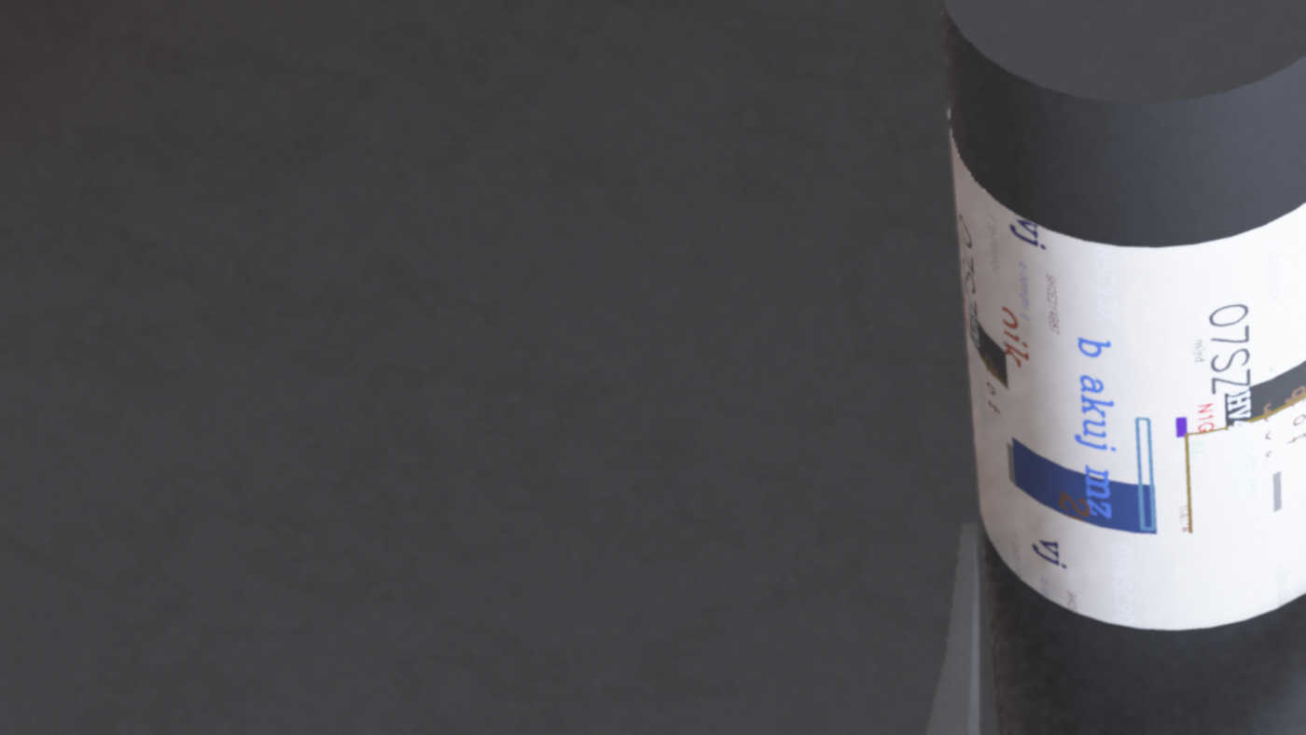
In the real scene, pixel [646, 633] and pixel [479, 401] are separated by 18 centimetres, point to point.
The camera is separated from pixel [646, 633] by 261 centimetres.
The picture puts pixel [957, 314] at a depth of 284 centimetres.
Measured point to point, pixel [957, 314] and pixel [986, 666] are 27 centimetres apart.
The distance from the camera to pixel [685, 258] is 285 centimetres.
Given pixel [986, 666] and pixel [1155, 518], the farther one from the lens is pixel [986, 666].
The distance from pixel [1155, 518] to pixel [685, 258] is 163 centimetres.
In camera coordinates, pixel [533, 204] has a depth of 286 centimetres.
